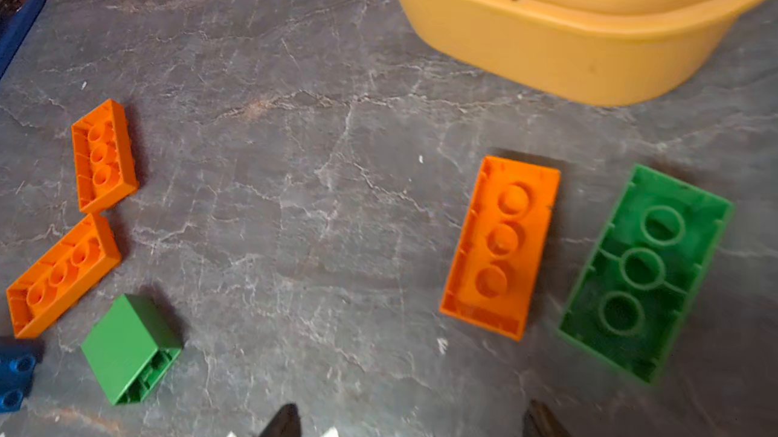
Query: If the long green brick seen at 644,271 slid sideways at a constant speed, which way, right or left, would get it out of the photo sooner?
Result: right
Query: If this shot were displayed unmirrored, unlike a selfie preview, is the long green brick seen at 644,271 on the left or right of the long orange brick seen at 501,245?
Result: right
